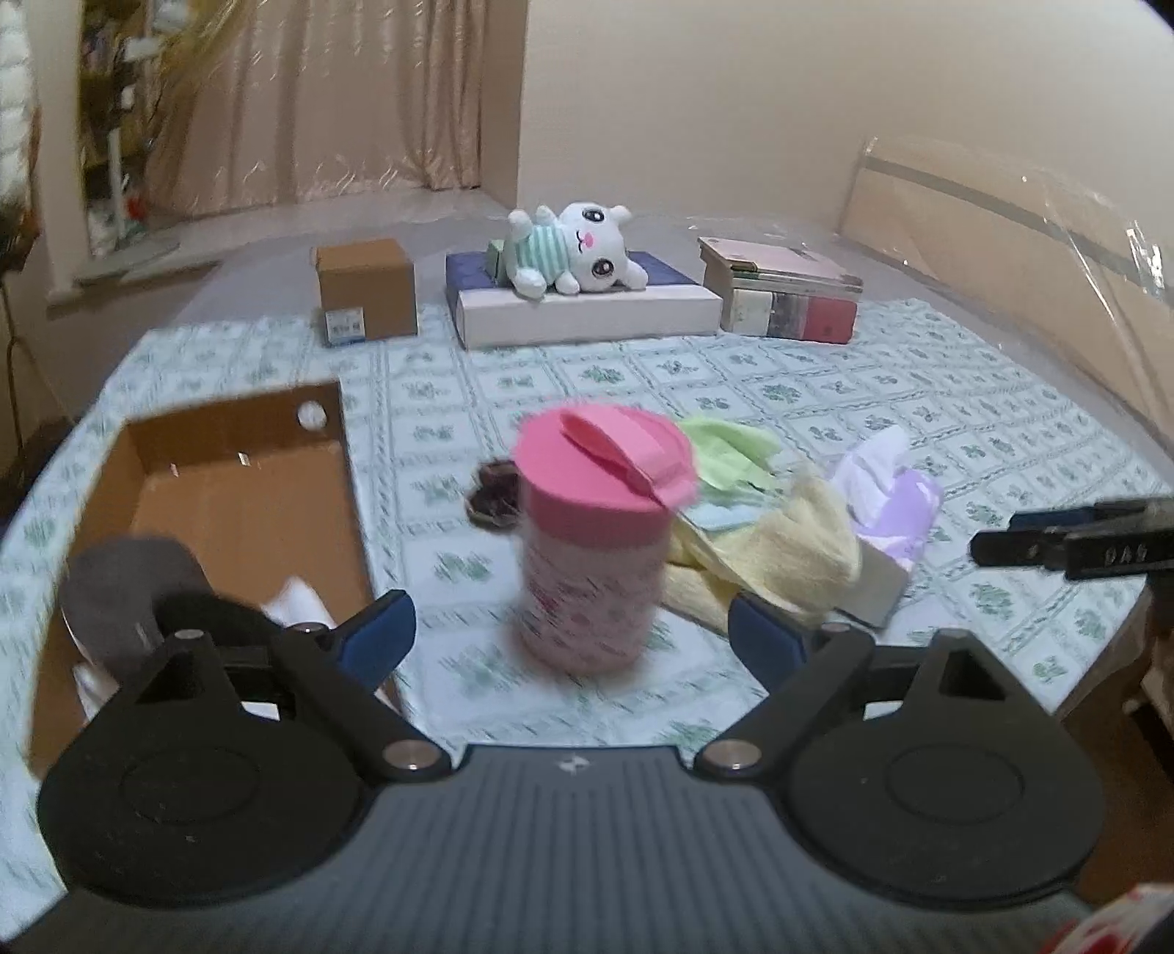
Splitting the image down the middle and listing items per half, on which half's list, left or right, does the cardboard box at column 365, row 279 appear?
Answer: left
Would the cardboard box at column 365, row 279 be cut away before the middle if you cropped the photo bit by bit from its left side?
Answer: yes
